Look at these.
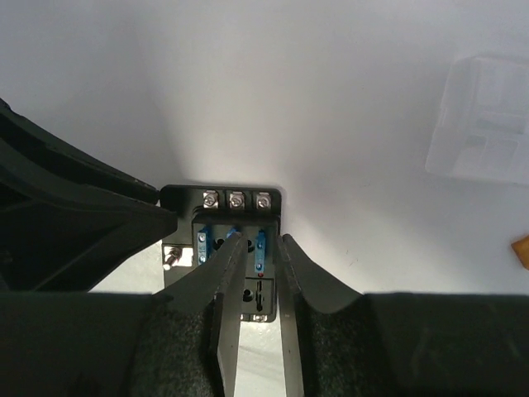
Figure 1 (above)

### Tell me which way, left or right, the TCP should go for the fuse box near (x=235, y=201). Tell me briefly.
Easy: left.

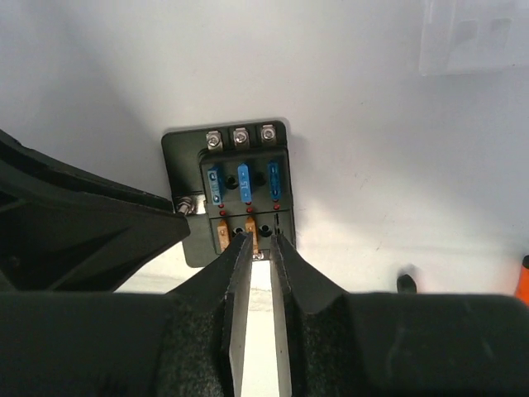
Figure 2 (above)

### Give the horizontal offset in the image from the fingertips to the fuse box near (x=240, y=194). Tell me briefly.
Best guess: 9 mm left.

